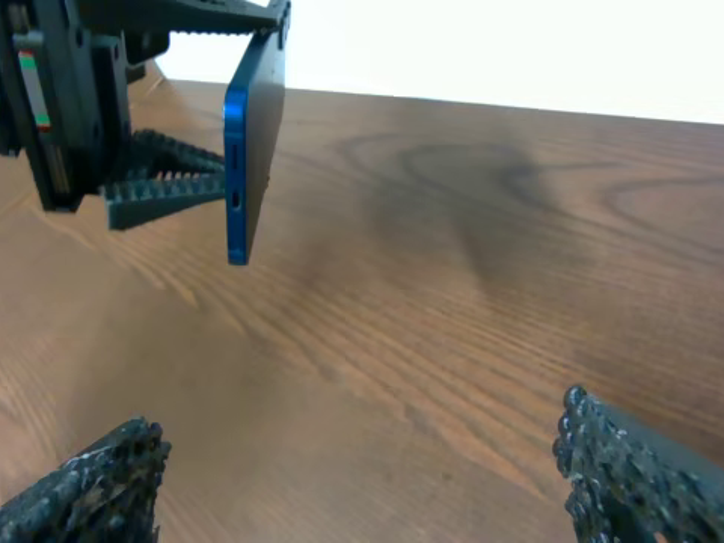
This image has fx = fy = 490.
[INFO] spatial distance the surface at column 504, row 319 to the surface at column 62, row 142: 301 mm
[INFO] the surface at column 62, row 142 compared to the surface at column 607, row 107, nearer: The surface at column 62, row 142
[INFO] viewer distance to the surface at column 95, row 359: 477 mm
[INFO] deeper object, the surface at column 519, row 193 vs the surface at column 504, row 319: The surface at column 519, row 193
[INFO] lens-to-surface at column 136, row 145 distance: 253 mm
[INFO] camera-to-surface at column 189, row 480 distance: 362 mm
[INFO] straight-line distance the surface at column 607, row 107 to the surface at column 189, row 480: 490 mm
[INFO] point-to-point distance the surface at column 519, row 193–the surface at column 136, row 145: 322 mm
